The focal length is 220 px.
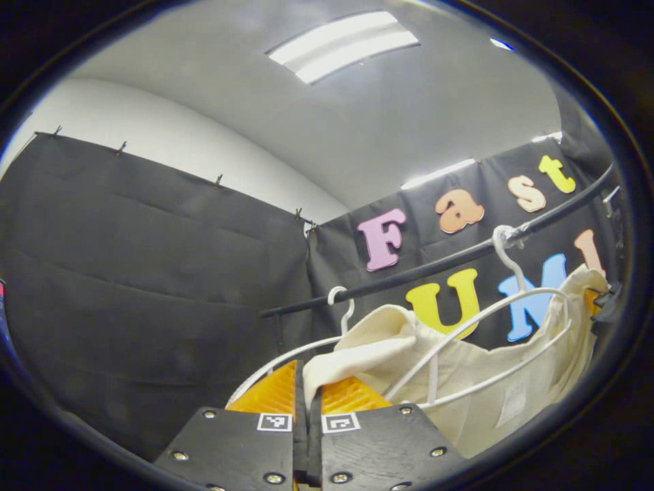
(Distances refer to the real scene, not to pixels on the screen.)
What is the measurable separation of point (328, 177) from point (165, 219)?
7.528ft

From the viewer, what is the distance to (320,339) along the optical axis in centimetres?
91.3

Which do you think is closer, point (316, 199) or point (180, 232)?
point (180, 232)

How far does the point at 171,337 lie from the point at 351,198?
2.86 m

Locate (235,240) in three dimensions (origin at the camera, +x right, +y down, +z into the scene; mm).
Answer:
(-440, -29, 984)

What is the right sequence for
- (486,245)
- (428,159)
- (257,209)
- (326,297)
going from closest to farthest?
1. (486,245)
2. (326,297)
3. (257,209)
4. (428,159)

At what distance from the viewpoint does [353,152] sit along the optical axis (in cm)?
234.9

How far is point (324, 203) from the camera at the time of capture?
100.43 inches

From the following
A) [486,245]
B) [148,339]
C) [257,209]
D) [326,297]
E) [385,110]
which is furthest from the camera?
[385,110]

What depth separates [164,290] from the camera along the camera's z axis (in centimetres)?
60.4

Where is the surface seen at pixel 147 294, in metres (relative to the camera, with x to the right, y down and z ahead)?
(-0.617, 0.193, 0.548)

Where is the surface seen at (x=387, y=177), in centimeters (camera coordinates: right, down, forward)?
(80.4, -99.0, 262.7)

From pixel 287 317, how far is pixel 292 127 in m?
2.18

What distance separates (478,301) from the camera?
681 mm

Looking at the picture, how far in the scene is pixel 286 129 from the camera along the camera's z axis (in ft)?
6.80

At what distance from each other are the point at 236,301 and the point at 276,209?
30.67 inches

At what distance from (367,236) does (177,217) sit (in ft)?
3.12

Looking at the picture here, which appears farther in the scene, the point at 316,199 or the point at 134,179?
the point at 316,199

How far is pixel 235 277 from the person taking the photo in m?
0.87

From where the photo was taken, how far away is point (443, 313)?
0.75 metres

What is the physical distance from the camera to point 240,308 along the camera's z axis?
0.80 meters

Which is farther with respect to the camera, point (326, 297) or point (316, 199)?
point (316, 199)

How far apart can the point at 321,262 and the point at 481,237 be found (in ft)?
2.84
